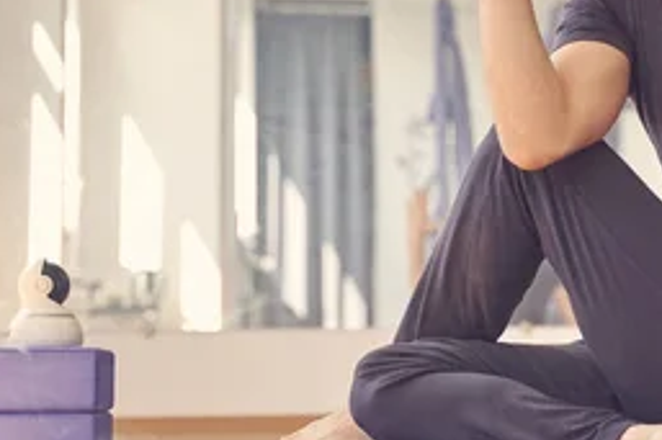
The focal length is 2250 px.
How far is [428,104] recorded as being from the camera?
5.65m

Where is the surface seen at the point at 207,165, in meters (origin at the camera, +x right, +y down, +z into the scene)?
(-0.31, -0.14, 5.70)

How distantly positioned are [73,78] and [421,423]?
10.2 ft

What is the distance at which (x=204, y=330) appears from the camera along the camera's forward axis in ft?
18.7

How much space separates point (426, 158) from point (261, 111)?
0.43 m

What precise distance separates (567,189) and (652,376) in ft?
0.80

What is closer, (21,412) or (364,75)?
(21,412)

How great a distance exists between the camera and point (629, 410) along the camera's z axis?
2.69 meters

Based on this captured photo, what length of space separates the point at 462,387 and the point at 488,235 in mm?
191

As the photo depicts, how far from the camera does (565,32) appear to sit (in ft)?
8.90

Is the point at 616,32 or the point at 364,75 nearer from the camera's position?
the point at 616,32

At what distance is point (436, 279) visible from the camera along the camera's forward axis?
2.77 meters

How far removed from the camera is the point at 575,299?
2.62 meters

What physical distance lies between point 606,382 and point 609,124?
361 millimetres

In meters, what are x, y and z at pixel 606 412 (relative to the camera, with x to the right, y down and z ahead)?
(0.33, 0.23, 2.66)

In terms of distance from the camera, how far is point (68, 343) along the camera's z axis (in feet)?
9.67

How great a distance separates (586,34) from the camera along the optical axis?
268 centimetres

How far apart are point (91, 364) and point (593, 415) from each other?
673 mm

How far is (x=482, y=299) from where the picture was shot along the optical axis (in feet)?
9.03

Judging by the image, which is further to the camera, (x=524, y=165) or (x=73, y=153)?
(x=73, y=153)

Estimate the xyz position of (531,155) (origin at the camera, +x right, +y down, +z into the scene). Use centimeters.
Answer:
(23, -7, 253)
